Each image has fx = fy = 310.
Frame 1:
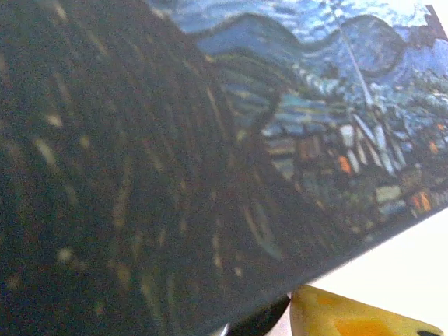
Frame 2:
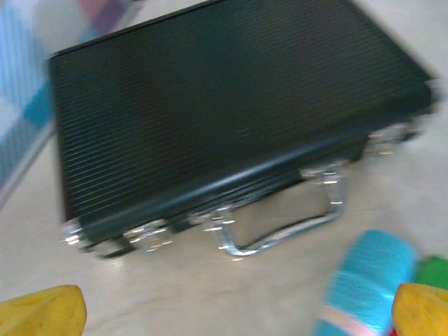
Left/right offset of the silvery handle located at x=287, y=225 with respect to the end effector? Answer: right: 41 millimeters
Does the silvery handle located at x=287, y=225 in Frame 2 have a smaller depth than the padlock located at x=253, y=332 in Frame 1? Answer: no
